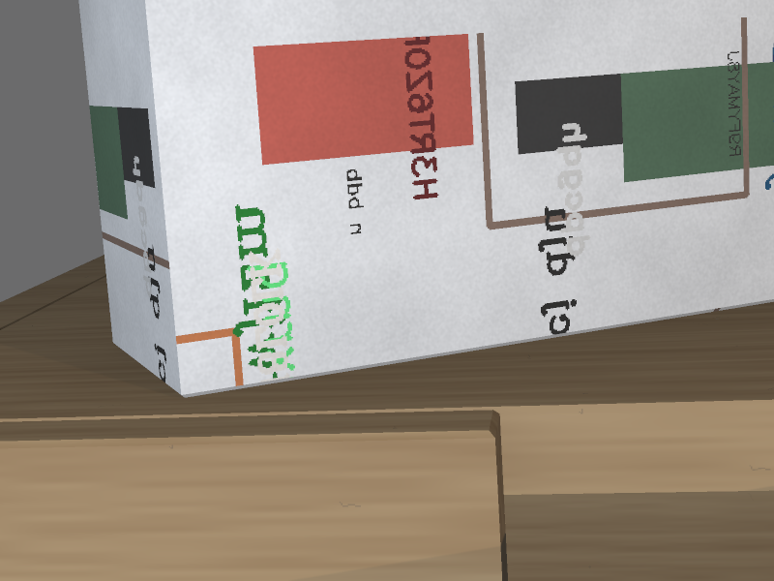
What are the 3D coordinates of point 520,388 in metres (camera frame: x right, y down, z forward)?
(0.023, 0.017, 0.236)

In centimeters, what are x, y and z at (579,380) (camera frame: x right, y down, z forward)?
(3.4, 1.6, 24.0)

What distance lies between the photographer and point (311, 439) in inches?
8.49

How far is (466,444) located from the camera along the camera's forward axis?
0.695 ft

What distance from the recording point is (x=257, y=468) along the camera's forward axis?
217 millimetres

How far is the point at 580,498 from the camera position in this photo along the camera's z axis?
18.02 inches

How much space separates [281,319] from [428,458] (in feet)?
0.163

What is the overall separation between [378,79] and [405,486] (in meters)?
0.080

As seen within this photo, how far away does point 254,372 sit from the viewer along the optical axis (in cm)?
24.9

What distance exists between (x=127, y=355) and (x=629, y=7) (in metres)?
0.126

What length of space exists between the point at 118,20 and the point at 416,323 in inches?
3.16

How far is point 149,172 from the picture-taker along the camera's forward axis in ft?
0.801

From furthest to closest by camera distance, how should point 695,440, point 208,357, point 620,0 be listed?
point 620,0 > point 208,357 > point 695,440

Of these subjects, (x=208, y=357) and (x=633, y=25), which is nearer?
(x=208, y=357)

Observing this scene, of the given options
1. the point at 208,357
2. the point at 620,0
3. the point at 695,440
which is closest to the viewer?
the point at 695,440

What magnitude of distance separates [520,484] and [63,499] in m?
0.076

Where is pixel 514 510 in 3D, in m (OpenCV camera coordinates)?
(0.044, 0.076, 0.462)

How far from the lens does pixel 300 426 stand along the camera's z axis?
8.70 inches

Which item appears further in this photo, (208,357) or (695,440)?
(208,357)

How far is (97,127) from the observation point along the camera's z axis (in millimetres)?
281

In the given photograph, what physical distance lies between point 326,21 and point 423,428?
0.079 m

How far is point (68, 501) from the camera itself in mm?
223
